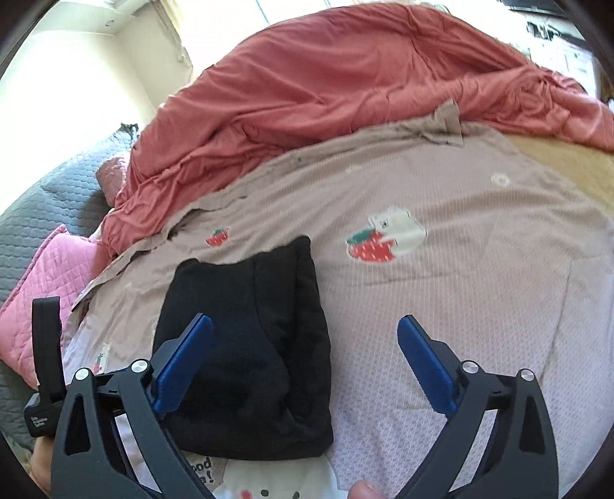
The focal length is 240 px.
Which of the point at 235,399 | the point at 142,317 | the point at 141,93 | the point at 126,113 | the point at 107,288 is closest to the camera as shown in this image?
the point at 235,399

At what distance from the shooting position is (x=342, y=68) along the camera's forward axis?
46.1cm

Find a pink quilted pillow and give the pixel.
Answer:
[42,284]

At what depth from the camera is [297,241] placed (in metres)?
0.271

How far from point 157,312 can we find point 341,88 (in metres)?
0.640

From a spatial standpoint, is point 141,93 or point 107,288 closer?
point 107,288

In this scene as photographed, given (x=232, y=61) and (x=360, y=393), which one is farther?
(x=232, y=61)

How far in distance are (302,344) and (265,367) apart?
38 mm

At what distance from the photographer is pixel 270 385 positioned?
13.6 cm

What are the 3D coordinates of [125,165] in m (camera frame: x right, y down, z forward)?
(-0.938, -0.456, 0.903)

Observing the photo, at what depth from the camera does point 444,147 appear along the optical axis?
36.1cm

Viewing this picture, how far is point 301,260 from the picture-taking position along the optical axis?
0.813ft

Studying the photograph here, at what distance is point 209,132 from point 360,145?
14.66 inches

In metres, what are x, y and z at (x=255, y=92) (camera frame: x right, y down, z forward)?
(-0.125, -0.406, 0.489)

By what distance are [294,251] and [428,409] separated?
0.201 m

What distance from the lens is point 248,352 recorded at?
0.161 meters

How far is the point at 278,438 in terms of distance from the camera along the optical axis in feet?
0.401

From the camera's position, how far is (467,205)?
234mm
